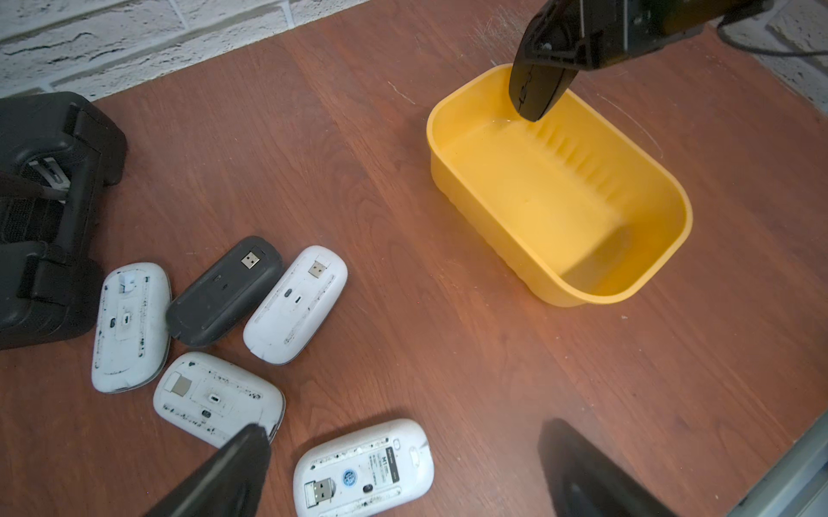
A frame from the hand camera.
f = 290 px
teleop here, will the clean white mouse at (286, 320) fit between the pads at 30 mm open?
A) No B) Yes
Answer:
A
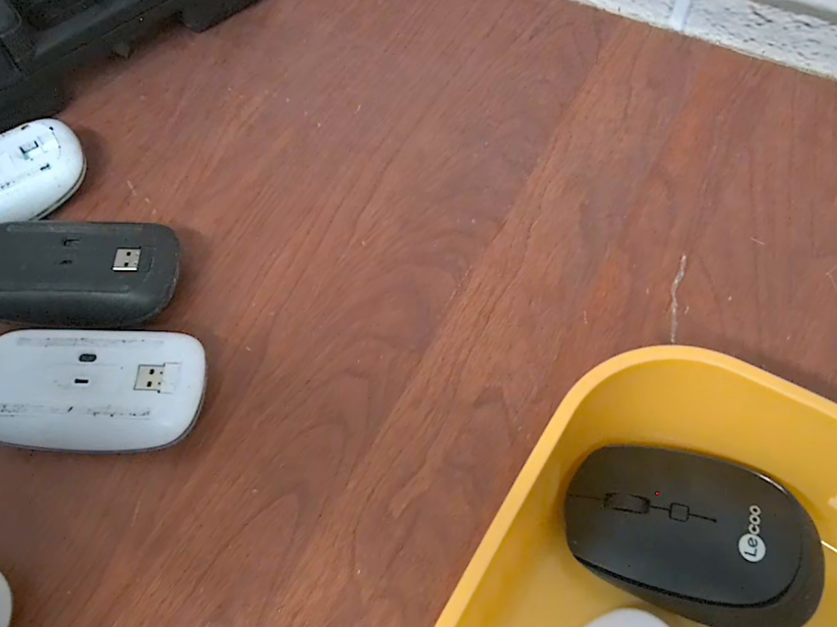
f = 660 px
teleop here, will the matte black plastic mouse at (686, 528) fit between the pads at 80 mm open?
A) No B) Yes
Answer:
B
